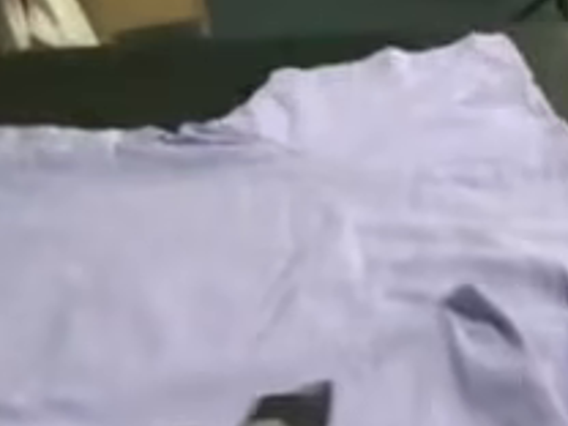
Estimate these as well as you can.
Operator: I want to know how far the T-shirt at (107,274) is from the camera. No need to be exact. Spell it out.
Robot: Sixteen inches.
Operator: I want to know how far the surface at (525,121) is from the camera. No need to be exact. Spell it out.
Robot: Eighteen inches.
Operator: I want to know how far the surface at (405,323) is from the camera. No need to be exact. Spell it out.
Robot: Thirteen inches.
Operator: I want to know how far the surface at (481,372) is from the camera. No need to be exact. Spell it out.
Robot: Twelve inches.
